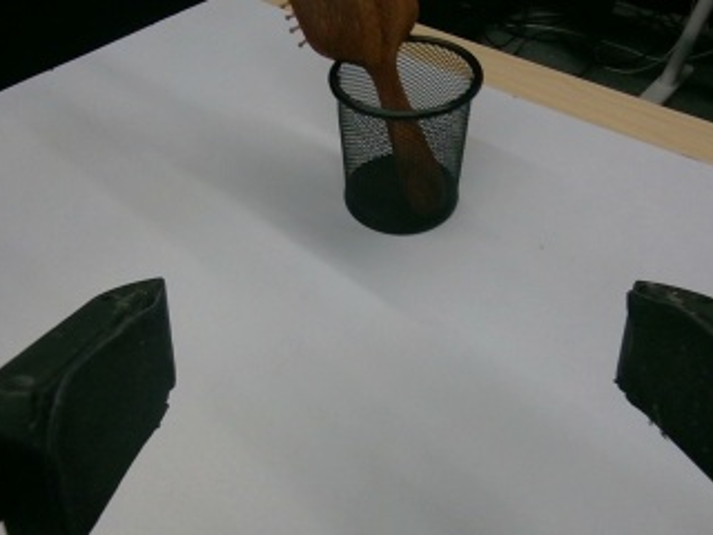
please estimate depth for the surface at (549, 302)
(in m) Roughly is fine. 0.29 m
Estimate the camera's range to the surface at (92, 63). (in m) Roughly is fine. 0.51 m
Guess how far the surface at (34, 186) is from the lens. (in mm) 387 mm
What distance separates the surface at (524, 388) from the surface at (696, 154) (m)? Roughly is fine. 0.29 m
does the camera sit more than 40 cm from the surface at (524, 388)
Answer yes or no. No
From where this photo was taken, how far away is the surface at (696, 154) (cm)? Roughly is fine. 40 cm
